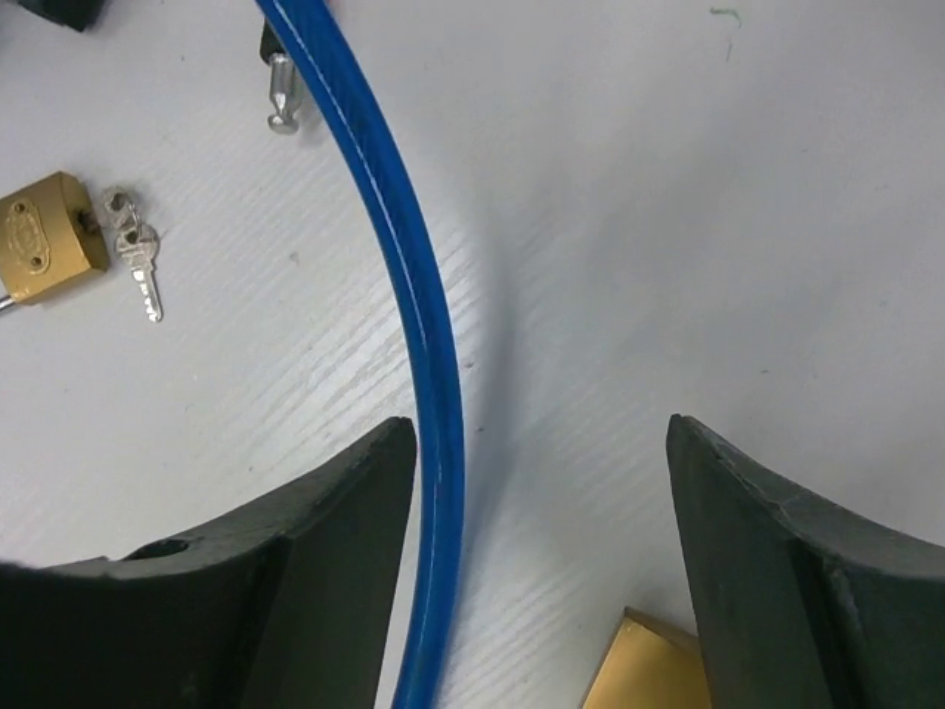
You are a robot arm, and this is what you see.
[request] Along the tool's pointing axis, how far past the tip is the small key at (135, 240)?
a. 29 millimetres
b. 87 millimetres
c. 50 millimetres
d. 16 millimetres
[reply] b
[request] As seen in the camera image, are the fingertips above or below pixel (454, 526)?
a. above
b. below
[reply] a
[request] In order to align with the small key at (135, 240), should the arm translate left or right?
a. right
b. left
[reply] b
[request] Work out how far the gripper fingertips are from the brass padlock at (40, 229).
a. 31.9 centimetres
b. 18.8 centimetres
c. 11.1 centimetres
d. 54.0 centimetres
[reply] b
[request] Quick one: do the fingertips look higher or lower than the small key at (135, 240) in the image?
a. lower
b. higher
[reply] a
